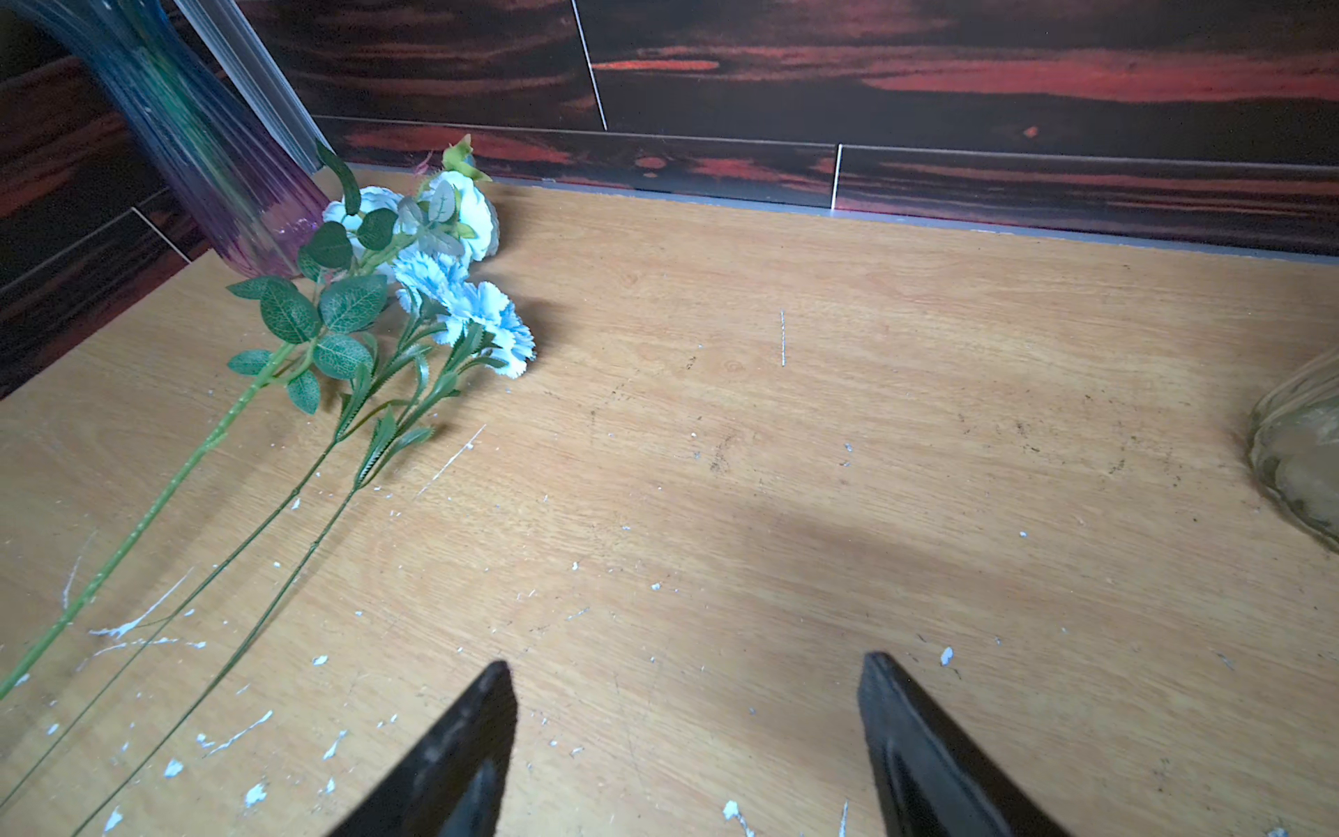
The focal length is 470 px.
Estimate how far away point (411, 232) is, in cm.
39.5
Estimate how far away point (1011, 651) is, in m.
0.208
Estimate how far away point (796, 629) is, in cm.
22.4
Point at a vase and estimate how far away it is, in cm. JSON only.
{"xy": [253, 201], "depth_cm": 41.5}
